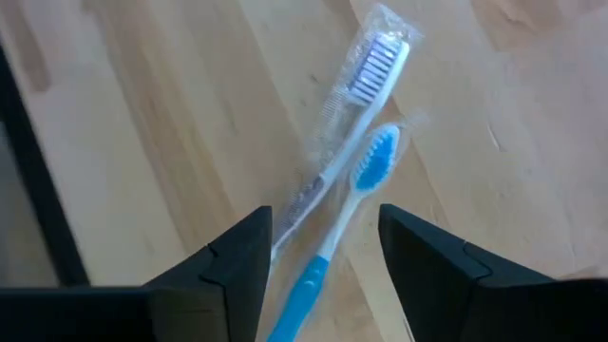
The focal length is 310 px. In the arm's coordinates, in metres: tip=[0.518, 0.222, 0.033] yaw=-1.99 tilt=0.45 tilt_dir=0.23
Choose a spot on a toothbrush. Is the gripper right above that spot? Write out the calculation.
Toothbrush: pixel (372, 170)
Where the gripper would land: (344, 210)
Error right in the picture ~ 0.013 m
Error up in the picture ~ 0.018 m
Picture right, in the arm's axes = (cos(yaw), sin(yaw)) = (cos(-1.99), sin(-1.99)) = (-0.407, -0.913)
Picture up, in the arm's axes = (-sin(yaw), cos(yaw)) = (0.913, -0.407)
Move = error right * picture right + error up * picture up = 0.013 * (-0.407, -0.913) + 0.018 * (0.913, -0.407) = (0.011, -0.019) m
Goal = tip + move = (0.518, 0.222) + (0.011, -0.019) = (0.529, 0.203) m
Distance to move = sqrt(0.011**2 + (-0.019)**2) = 0.022 m
Lined up (within 0.02 m)? 0.022 >= 0.02, so no
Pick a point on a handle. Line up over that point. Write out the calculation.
Handle: pixel (307, 288)
Where the gripper would land: (344, 210)
Error right in the picture ~ -0.017 m
Error up in the picture ~ -0.036 m
Picture right, in the arm's axes = (cos(yaw), sin(yaw)) = (cos(-1.99), sin(-1.99)) = (-0.407, -0.913)
Picture up, in the arm's axes = (-sin(yaw), cos(yaw)) = (0.913, -0.407)
Move = error right * picture right + error up * picture up = -0.017 * (-0.407, -0.913) + (-0.036) * (0.913, -0.407) = (-0.026, 0.030) m
Goal = tip + move = (0.518, 0.222) + (-0.026, 0.030) = (0.492, 0.252) m
Distance to move = sqrt((-0.026)**2 + 0.030**2) = 0.040 m
Lined up already (within 0.02 m)? 0.040 >= 0.02, so no
